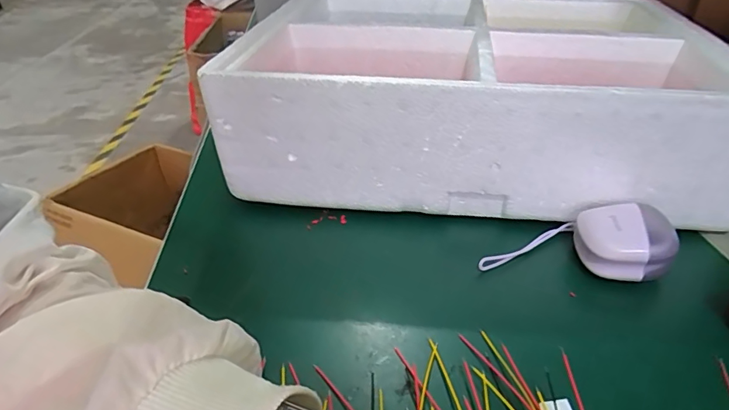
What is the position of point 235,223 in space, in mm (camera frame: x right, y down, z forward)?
(-101, 15, 380)

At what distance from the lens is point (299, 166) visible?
13.72 inches

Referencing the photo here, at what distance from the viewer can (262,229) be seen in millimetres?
381

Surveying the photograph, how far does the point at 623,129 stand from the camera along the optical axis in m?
0.292

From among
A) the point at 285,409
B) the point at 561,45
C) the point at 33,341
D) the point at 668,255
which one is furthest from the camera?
the point at 561,45

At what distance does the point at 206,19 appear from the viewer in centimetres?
198.2

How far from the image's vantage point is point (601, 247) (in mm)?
285

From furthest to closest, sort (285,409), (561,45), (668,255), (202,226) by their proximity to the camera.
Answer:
1. (561,45)
2. (202,226)
3. (668,255)
4. (285,409)

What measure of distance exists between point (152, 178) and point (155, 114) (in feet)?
3.794

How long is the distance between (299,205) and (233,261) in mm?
70

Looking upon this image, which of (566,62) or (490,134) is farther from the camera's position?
(566,62)

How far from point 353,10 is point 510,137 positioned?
0.349m

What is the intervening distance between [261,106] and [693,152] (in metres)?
0.293

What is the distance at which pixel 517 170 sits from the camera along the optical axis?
0.322 meters

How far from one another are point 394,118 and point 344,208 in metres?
0.089

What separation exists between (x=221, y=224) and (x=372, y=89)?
16.5 centimetres

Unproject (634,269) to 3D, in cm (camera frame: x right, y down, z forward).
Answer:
(17.3, 4.1, 28.0)

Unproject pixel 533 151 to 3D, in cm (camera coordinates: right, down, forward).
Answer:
(11.7, -3.7, 31.2)

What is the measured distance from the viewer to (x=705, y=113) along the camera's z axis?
0.276 metres

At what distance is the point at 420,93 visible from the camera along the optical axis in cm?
30.3

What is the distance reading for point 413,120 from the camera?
31.3 centimetres

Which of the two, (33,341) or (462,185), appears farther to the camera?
(462,185)

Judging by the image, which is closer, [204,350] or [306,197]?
[204,350]
